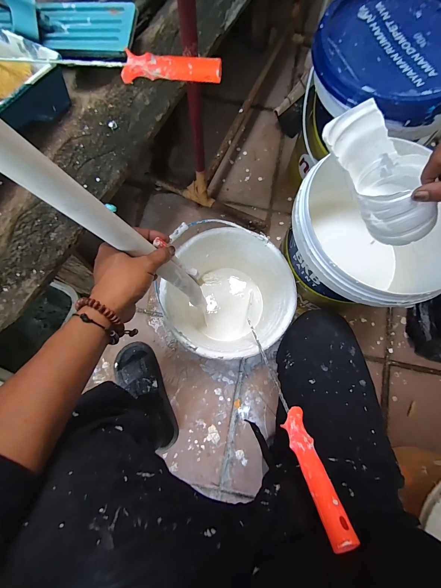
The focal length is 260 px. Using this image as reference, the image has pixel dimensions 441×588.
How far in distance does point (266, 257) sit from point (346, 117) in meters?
0.34

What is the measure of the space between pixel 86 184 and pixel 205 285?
0.36 m

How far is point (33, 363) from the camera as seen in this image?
9.28 inches

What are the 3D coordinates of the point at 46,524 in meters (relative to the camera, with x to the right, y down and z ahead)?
(-0.141, 0.186, 0.211)

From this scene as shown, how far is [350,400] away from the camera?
1.473ft

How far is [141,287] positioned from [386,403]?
2.449 ft

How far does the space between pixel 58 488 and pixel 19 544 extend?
0.04 meters

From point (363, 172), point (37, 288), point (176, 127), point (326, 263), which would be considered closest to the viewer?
point (363, 172)

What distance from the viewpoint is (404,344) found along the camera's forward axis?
29.60 inches

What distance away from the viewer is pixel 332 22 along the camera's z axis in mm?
510

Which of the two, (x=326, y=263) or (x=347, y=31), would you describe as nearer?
(x=326, y=263)

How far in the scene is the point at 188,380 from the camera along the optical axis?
726 mm

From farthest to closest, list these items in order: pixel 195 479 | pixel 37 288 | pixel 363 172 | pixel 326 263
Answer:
pixel 195 479 > pixel 37 288 > pixel 326 263 > pixel 363 172

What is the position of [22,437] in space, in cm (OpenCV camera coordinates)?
(-15.1, 10.9, 20.0)

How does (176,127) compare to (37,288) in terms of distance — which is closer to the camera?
(37,288)

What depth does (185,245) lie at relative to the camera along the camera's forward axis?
0.60 metres

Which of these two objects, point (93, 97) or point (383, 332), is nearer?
point (93, 97)

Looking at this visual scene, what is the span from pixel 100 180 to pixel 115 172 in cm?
3.6

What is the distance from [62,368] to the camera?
23.7 centimetres

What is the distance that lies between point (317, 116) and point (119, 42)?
44.6 centimetres

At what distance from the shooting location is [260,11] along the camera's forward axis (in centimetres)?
86.2

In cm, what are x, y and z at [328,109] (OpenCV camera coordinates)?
(22.8, -39.0, 55.5)

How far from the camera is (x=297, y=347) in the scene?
53.4 cm
